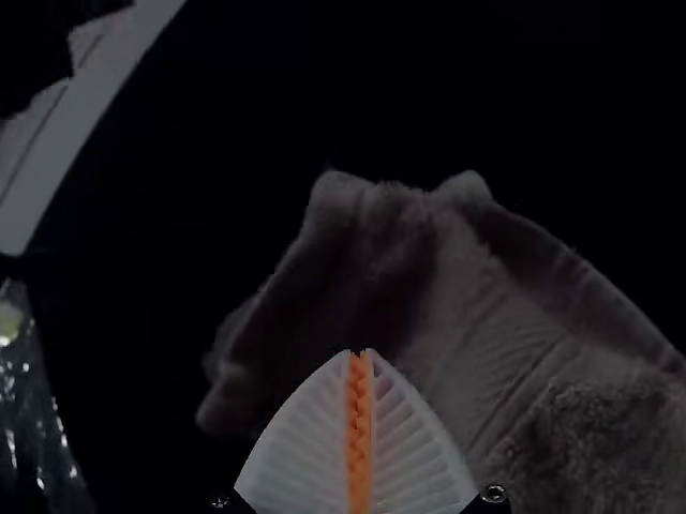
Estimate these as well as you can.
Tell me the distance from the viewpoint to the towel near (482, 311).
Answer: Approx. 17.6 centimeters
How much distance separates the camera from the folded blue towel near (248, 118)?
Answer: No folded blue towel in view
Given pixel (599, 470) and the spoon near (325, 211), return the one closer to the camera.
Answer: Spoon not visible
